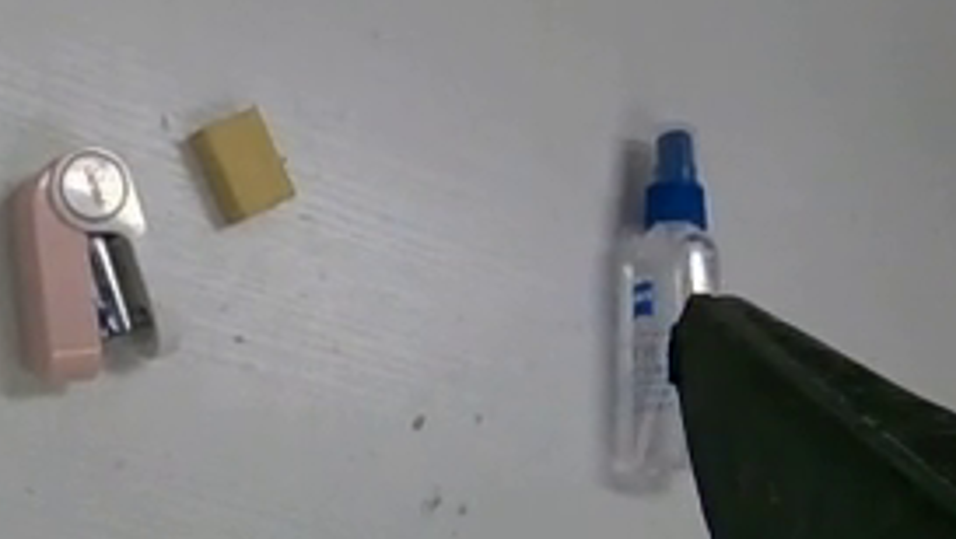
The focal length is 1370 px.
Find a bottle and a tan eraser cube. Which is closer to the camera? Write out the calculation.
Bottle: at (670, 260), depth ~ 49.9 cm
Tan eraser cube: at (232, 152), depth ~ 43.7 cm
Depths: 43.7 < 49.9
Closer: tan eraser cube
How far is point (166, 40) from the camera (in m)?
0.446
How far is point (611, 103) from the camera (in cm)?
53.2
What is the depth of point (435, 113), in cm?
49.1
